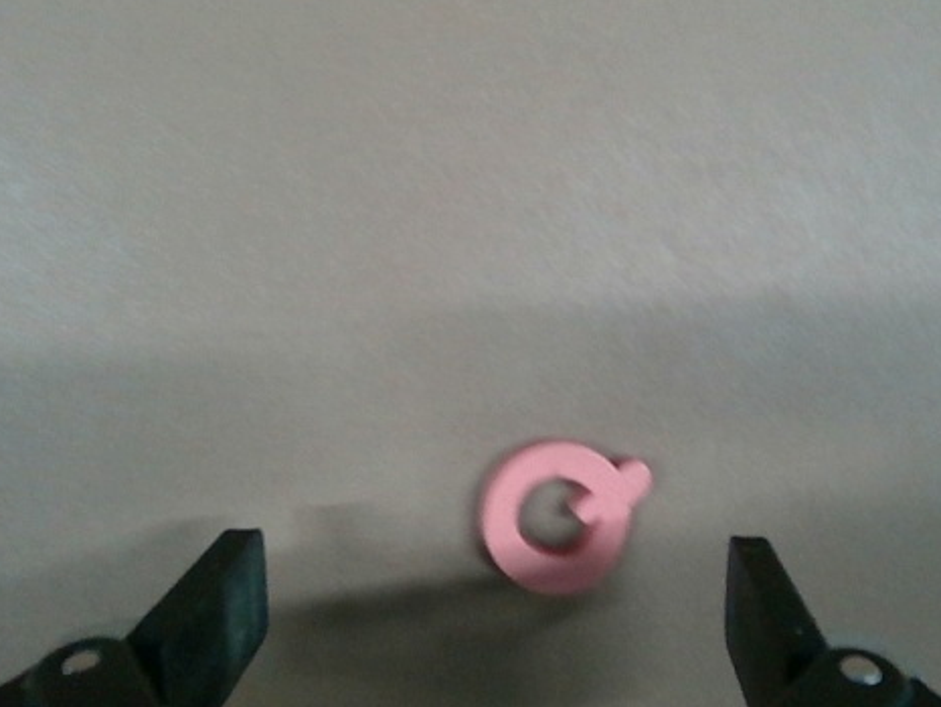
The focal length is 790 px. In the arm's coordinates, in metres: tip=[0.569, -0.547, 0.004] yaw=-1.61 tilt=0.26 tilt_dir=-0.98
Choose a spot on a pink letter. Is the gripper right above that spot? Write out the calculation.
Pink letter: at (561, 515)
Going straight down, the gripper lands at: (494, 568)
Gap right in the image ≈ 0.017 m
Gap up in the image ≈ 0.009 m
Image right, in the arm's axes = (cos(yaw), sin(yaw)) = (cos(-1.61), sin(-1.61)) = (-0.039, -0.999)
Image up, in the arm's axes = (-sin(yaw), cos(yaw)) = (0.999, -0.039)
Move = gap right × image right + gap up × image up = 0.017 × (-0.039, -0.999) + 0.009 × (0.999, -0.039) = (0.008, -0.017) m
Target = tip + move = (0.569, -0.547) + (0.008, -0.017) = (0.577, -0.564) m
Length of the move = √(0.008² + (-0.017)²) = 0.019 m
Lined up (within 0.02 m)? 0.019 < 0.02, so yes
